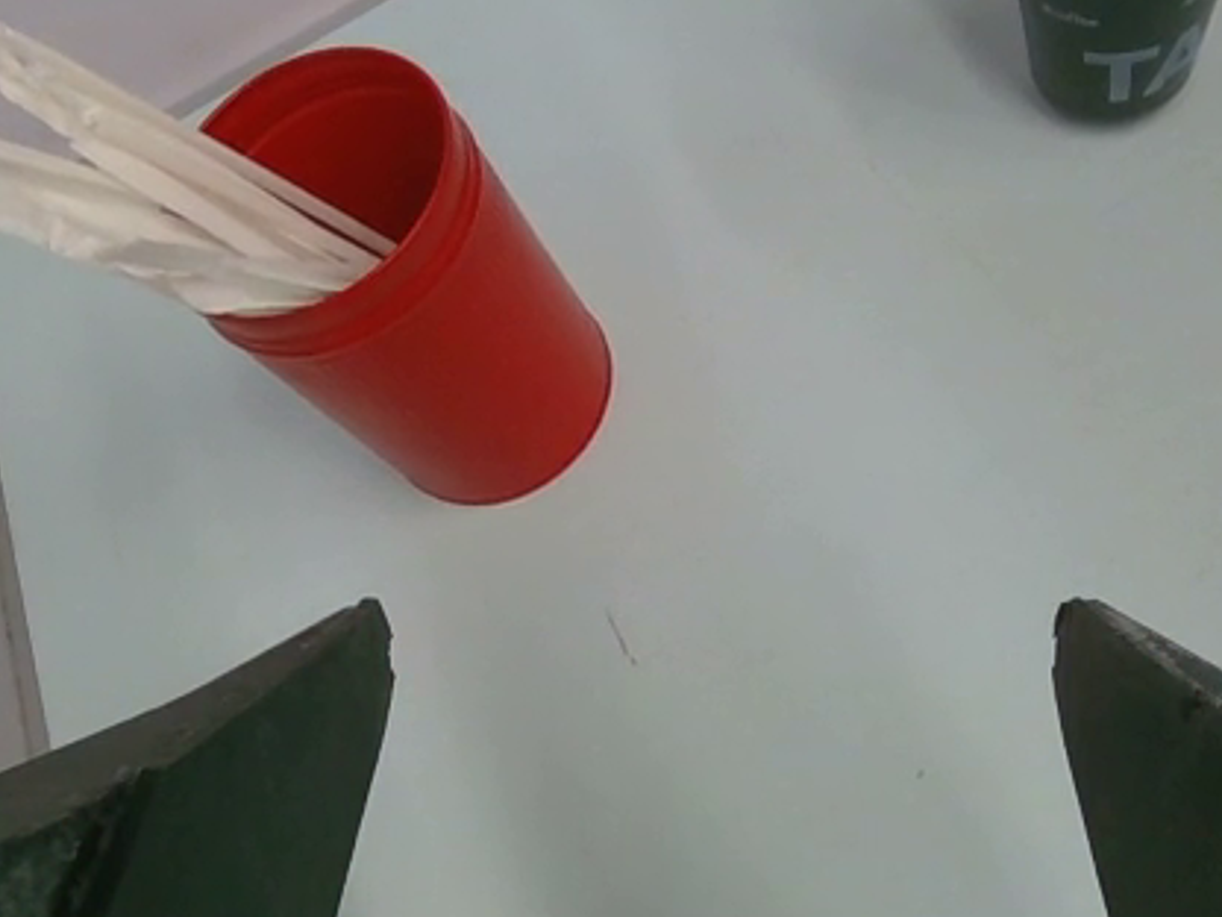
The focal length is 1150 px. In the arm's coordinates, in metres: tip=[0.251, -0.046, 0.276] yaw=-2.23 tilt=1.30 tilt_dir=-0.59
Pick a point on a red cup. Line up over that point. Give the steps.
Red cup: at (462, 360)
Spot straight below the gripper: (921, 851)
Gap right in the picture ≈ -0.134 m
Gap up in the picture ≈ 0.153 m
Picture right, in the arm's axes = (cos(yaw), sin(yaw)) = (cos(-2.23), sin(-2.23)) = (-0.612, -0.790)
Picture up, in the arm's axes = (-sin(yaw), cos(yaw)) = (0.790, -0.612)
Move = gap right * picture right + gap up * picture up = -0.134 * (-0.612, -0.790) + 0.153 * (0.790, -0.612) = (0.203, 0.012) m
Target = tip + move = (0.251, -0.046) + (0.203, 0.012) = (0.454, -0.034) m
Length of the move = sqrt(0.203^2 + 0.012^2) = 0.203 m
Lined up to begin with (within 0.02 m)? 0.203 >= 0.02, so no
